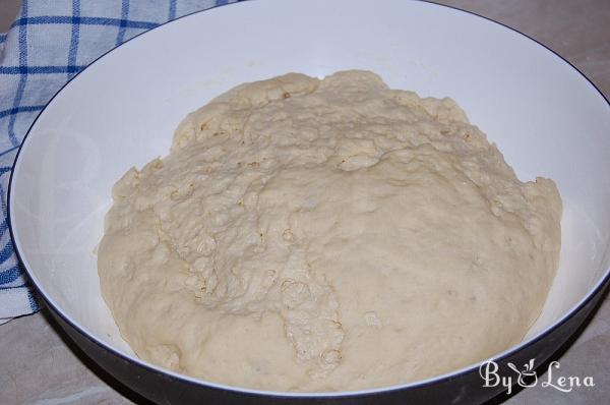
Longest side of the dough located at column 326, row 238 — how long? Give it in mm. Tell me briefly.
Around 240 mm long.
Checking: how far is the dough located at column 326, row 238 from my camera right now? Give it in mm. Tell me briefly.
The camera is 535 mm from the dough located at column 326, row 238.
